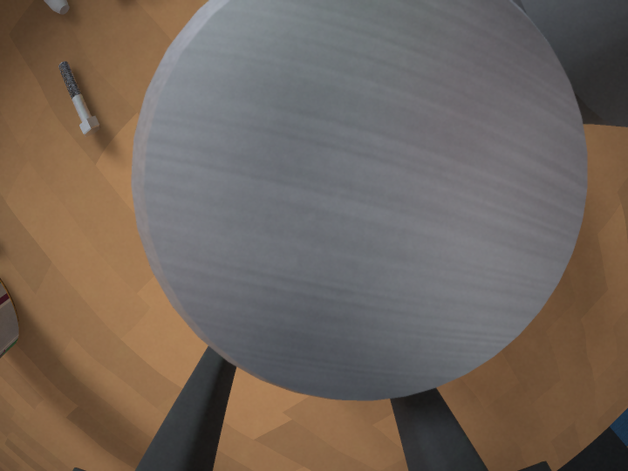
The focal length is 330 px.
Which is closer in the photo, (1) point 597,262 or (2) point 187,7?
(2) point 187,7

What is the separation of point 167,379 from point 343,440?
0.425ft

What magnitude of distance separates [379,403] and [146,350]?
15.3 centimetres

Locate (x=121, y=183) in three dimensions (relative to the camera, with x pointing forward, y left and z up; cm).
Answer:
(14.1, 9.5, 2.6)

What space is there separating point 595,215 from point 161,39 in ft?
0.907

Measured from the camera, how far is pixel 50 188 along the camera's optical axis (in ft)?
0.452

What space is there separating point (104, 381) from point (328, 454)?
0.173 metres

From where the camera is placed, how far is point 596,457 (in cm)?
73.1

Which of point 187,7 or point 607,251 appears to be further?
point 607,251

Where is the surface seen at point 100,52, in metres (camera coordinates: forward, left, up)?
(0.120, 0.106, 0.091)

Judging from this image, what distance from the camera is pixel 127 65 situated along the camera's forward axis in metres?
0.124

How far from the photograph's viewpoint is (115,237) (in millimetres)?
149

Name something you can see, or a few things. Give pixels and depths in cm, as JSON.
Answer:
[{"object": "bolt", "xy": [78, 100], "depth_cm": 12.0}, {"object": "can", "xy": [358, 187], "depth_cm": 3.8}]

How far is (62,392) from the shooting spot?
182 mm

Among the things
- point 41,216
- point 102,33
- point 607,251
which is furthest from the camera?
point 607,251

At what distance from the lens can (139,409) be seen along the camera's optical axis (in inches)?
7.35

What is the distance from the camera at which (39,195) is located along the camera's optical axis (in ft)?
0.453

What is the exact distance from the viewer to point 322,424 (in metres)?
0.196
